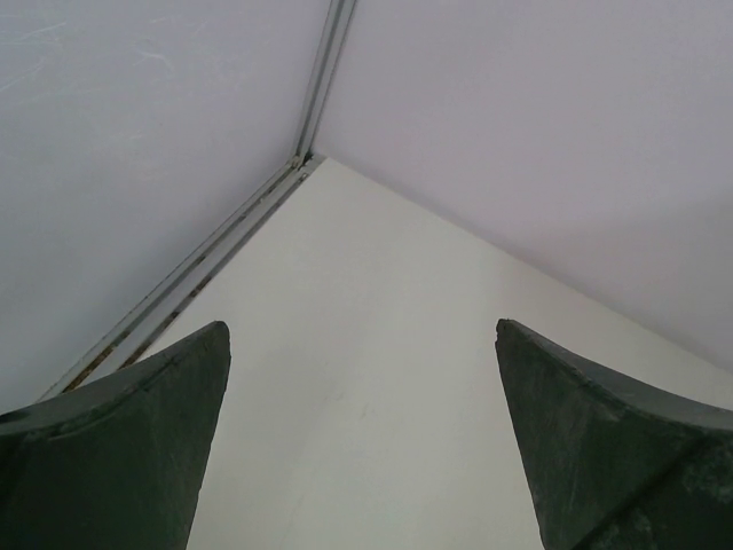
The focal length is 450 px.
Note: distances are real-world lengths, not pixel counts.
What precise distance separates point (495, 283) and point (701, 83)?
0.399 meters

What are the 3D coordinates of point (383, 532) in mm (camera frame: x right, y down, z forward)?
(14, 261, 450)

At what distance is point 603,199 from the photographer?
2.409 feet

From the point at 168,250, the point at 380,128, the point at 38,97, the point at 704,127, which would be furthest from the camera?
the point at 380,128

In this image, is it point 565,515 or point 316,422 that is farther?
point 316,422

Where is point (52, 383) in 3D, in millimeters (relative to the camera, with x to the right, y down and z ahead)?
(-340, 115, 472)

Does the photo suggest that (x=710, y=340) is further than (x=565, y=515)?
Yes

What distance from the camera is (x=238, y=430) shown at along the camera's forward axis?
467 millimetres

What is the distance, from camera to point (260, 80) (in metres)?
0.582

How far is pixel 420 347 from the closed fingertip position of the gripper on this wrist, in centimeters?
48.9

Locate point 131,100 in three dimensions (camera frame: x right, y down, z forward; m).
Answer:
(-0.206, -0.152, 0.382)

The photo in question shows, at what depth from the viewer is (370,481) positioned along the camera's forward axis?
0.478 m

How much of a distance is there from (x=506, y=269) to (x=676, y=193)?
0.938ft

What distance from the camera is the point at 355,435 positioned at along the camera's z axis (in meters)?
0.507

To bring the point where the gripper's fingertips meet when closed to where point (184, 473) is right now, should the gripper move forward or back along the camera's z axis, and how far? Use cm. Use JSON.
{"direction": "back", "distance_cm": 3.8}

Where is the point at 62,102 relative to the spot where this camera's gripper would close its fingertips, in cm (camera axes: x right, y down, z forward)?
(-21.9, -14.3, 16.8)

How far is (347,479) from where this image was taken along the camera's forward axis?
472mm

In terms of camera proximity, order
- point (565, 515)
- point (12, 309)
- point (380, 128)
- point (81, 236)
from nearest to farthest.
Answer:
point (565, 515) → point (12, 309) → point (81, 236) → point (380, 128)

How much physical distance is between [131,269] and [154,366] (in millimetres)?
471

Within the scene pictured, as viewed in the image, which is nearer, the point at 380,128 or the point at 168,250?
the point at 168,250

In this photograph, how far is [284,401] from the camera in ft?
1.656

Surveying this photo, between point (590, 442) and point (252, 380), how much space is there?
18.27 inches

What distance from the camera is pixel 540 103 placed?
677 millimetres

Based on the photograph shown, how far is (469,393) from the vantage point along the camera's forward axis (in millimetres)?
600

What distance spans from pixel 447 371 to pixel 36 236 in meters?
0.484

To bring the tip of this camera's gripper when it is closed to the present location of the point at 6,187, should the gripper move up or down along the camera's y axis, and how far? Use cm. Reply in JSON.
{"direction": "up", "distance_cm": 8.1}

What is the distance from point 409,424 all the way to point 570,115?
0.513 meters
